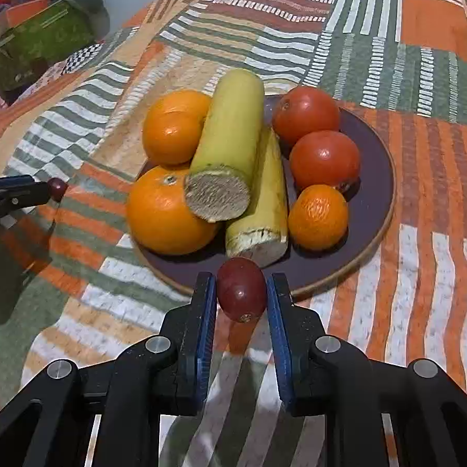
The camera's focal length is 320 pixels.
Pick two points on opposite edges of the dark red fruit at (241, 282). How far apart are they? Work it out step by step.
Actual size ≈ 2.4 cm
Edge pixels: (240, 257), (243, 316)
Size in the image = √((243 - 240)² + (316 - 257)²) = 59 px
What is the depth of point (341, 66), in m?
0.35
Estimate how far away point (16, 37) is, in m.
1.01
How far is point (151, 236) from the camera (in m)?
0.19
